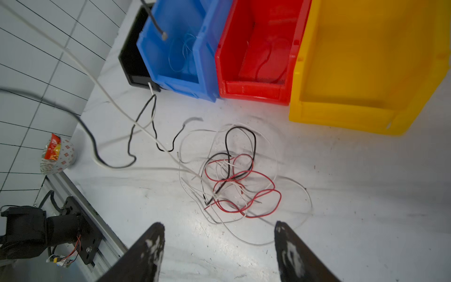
### how far is the red bin at (257, 50) in front of gripper along the direction its pointing
Report lengths in cm. A rough figure will do. Number only.
29

### Range to the yellow plastic bin at (371, 67) (cm)? A rough figure will do. Number only.
22

### tool tip to the blue bin at (179, 60), in tool frame
Report lengths in cm. A rough figure will do. Number only. Count left and up and forward as positive.
+10, +8, +35

### Work out how far left or right the red bin at (257, 50) is from the claw. Report lengths in cm. A rough figure will do. Number only. Count left as positive.
-7

